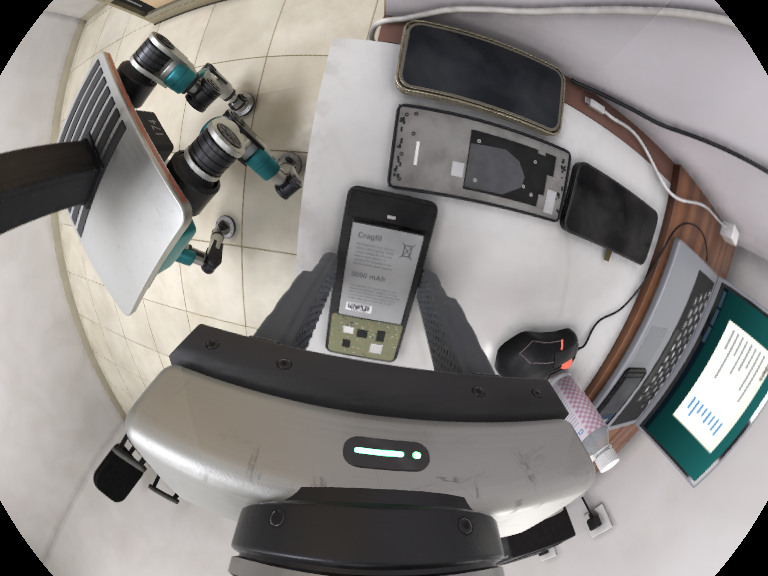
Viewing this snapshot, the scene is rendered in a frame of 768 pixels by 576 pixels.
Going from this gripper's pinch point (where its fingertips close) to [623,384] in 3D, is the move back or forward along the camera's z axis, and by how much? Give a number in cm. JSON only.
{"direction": "forward", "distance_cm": 3.0}

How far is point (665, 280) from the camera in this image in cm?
18.8

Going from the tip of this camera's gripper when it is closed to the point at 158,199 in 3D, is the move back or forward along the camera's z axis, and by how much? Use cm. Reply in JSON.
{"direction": "forward", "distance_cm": 9.7}

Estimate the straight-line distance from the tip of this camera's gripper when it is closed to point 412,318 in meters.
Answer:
0.053

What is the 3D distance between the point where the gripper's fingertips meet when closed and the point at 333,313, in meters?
0.052

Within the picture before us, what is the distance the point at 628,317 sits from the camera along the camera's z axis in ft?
0.771

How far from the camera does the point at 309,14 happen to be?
1.971ft

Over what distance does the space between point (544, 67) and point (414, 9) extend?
107 mm

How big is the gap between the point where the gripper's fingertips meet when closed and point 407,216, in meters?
0.052

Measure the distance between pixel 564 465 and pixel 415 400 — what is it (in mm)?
47

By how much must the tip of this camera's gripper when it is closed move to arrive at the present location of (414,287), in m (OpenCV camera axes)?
(0.029, 0.009, 0.005)

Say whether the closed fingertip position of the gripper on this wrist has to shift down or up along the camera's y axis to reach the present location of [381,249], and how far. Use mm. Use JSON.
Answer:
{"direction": "up", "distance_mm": 19}

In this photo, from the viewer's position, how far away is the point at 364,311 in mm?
217

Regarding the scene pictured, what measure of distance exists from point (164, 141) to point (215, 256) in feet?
1.624

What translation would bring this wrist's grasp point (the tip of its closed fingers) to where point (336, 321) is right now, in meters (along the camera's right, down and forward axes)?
(-0.037, 0.039, 0.018)

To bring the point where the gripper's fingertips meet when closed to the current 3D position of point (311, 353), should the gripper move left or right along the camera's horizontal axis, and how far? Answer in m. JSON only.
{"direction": "left", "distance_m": 0.018}

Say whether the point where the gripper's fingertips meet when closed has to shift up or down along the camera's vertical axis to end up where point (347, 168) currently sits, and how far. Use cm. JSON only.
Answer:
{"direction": "up", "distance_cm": 7.9}

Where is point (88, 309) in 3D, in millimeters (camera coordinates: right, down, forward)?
(-2371, 172, 1151)

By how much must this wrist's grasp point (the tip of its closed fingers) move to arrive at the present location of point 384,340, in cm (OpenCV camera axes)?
(0.5, 5.7, 2.6)

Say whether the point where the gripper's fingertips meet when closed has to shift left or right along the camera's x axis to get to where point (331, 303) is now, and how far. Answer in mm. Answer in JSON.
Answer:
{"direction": "left", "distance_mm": 40}
